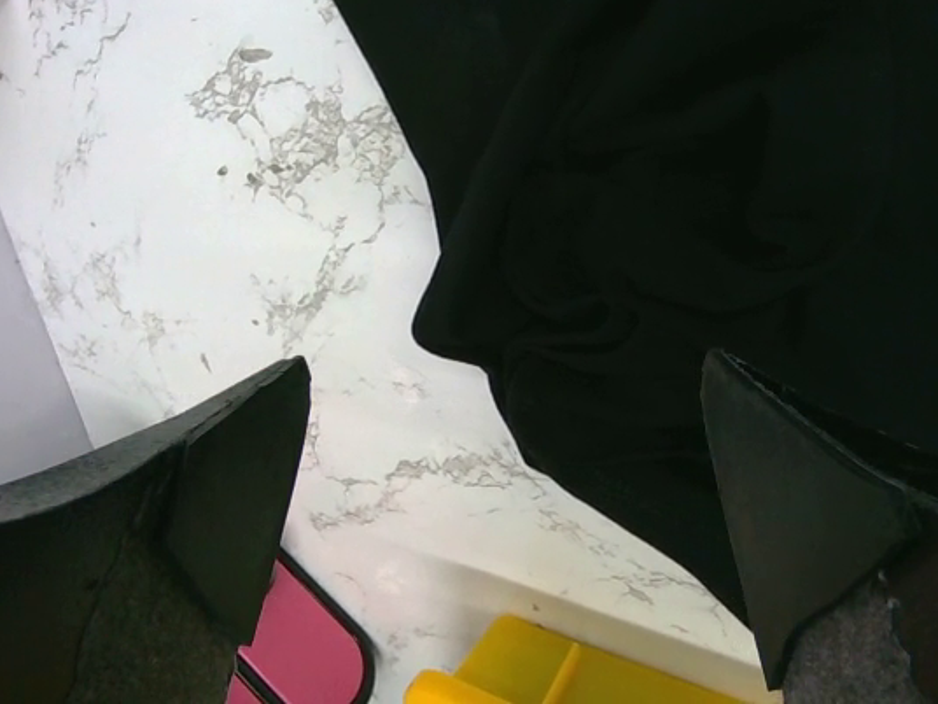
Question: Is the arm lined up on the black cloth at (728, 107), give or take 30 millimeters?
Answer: no

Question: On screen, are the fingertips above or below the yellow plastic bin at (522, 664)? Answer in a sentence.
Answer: The fingertips appear above the yellow plastic bin at (522, 664) in the image.

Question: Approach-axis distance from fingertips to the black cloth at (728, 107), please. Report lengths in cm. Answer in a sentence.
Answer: For the fingertips to be even with the black cloth at (728, 107), the arm must advance 6.1 centimeters.

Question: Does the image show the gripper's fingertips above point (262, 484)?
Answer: Yes.

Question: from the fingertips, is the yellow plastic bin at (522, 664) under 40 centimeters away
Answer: yes

